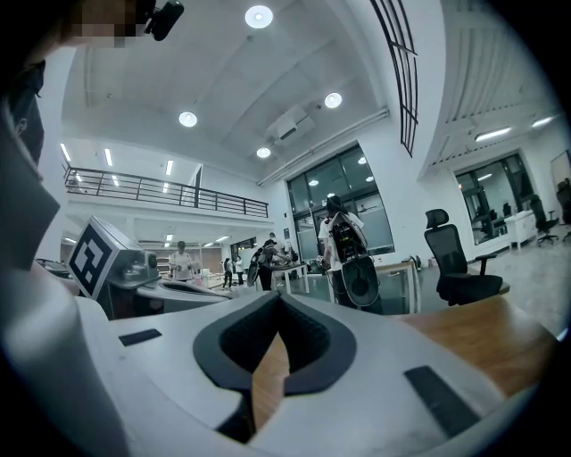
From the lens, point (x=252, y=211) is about 536 cm away.
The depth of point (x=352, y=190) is 394 cm.
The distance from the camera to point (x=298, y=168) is 485 cm.
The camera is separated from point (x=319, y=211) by 465 cm.
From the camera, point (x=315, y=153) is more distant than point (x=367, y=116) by 140 cm.
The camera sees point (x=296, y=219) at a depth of 529 cm.
